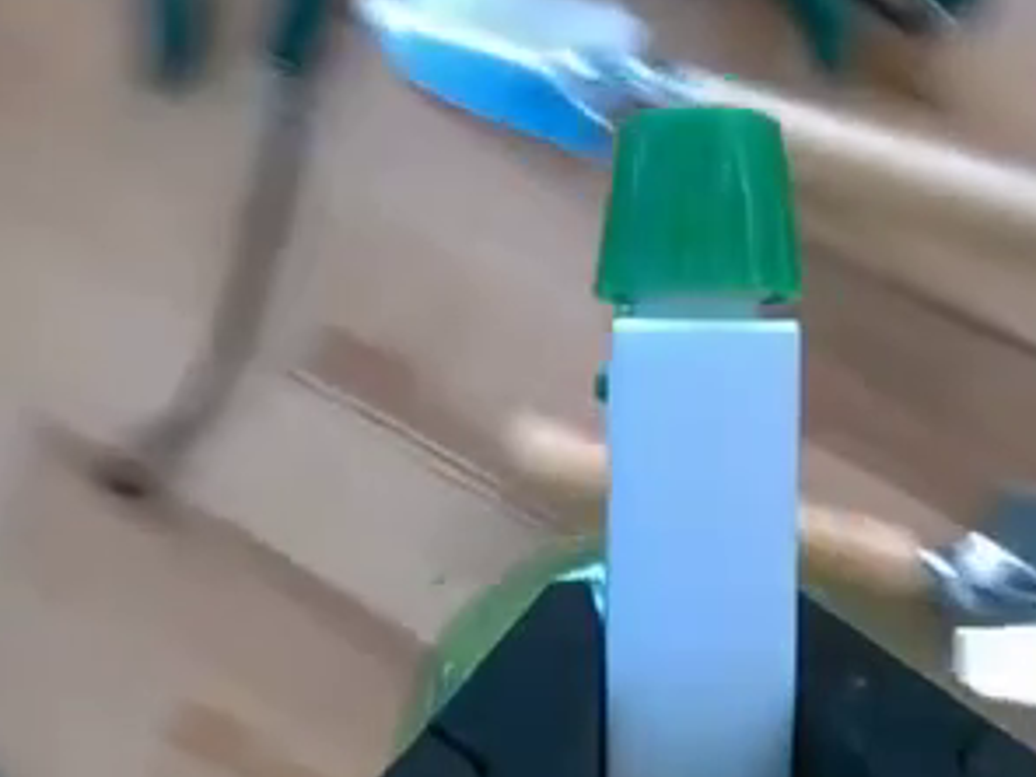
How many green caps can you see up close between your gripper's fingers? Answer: There is one green cap.
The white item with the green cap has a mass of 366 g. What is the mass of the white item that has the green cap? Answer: 366 g
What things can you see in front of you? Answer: A white item with a green cap, blue-headed utensil, round green object
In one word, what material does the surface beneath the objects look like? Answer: Wood
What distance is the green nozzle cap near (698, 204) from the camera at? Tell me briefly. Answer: 0.09 m.
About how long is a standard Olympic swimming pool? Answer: 50 metres
